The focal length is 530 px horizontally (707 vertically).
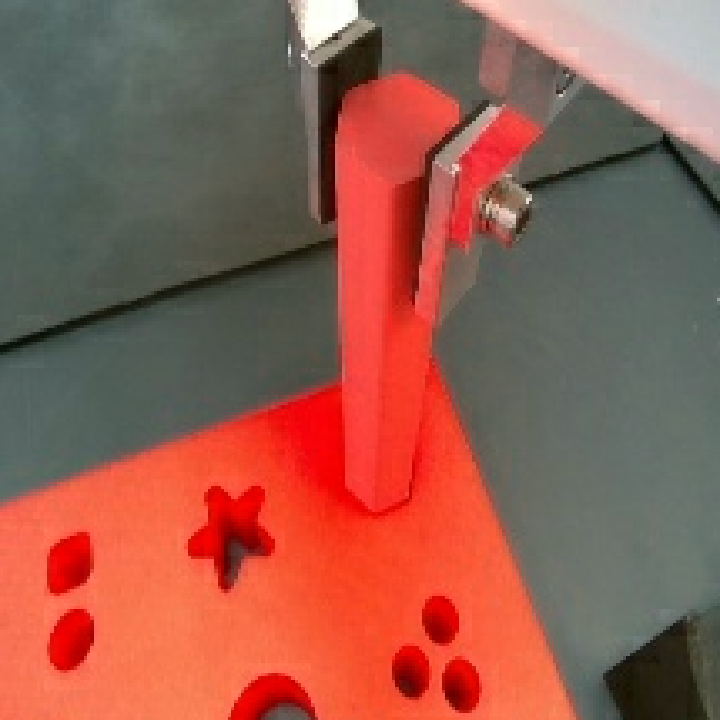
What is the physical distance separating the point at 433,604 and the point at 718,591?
0.535 ft

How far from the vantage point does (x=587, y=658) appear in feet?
0.845

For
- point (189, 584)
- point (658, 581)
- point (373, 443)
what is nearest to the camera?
point (373, 443)

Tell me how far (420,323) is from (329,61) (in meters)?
0.063

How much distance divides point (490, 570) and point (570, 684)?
72 millimetres

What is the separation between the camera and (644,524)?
289mm

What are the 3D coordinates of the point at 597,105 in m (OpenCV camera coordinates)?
(0.185, -0.149, 0.404)

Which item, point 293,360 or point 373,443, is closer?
point 373,443

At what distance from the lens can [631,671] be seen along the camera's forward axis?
0.756ft

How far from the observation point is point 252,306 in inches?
13.78

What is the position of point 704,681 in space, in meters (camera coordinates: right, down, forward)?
(0.126, 0.088, 0.193)

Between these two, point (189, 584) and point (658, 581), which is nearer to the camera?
point (189, 584)

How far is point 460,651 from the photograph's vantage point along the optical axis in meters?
0.211

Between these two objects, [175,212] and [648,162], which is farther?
[648,162]

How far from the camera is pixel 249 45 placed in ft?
1.098

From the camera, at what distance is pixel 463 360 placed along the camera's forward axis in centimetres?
33.5

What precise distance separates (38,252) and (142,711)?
22.7cm

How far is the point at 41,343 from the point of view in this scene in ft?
1.094

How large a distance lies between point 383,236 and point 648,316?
291 mm

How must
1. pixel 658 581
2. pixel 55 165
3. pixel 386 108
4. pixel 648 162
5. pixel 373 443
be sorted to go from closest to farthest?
pixel 386 108
pixel 373 443
pixel 658 581
pixel 55 165
pixel 648 162

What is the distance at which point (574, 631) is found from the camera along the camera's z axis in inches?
10.35

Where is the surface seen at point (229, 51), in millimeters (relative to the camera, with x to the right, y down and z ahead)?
(-84, -149, 332)

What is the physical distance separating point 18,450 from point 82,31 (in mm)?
191
